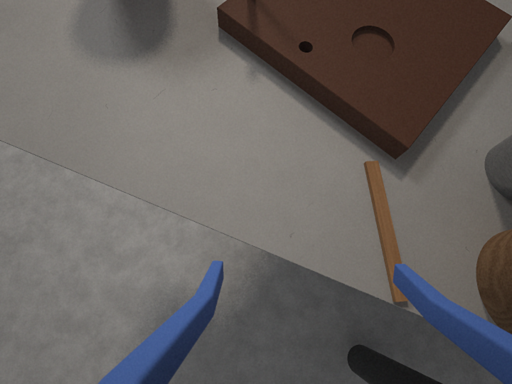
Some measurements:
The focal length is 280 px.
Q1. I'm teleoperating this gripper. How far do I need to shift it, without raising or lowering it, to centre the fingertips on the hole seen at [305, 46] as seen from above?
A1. 0.166 m.

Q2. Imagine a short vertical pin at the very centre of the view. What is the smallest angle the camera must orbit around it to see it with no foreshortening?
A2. 71 deg.

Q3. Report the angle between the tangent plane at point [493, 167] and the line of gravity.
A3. 6 deg.

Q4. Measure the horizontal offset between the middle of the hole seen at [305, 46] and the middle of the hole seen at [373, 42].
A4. 0.054 m.

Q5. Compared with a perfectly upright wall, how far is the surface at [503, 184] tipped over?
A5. 6 deg.

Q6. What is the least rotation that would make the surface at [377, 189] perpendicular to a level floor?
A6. 90 deg.

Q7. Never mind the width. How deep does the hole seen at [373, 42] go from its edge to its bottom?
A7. 0.004 m.

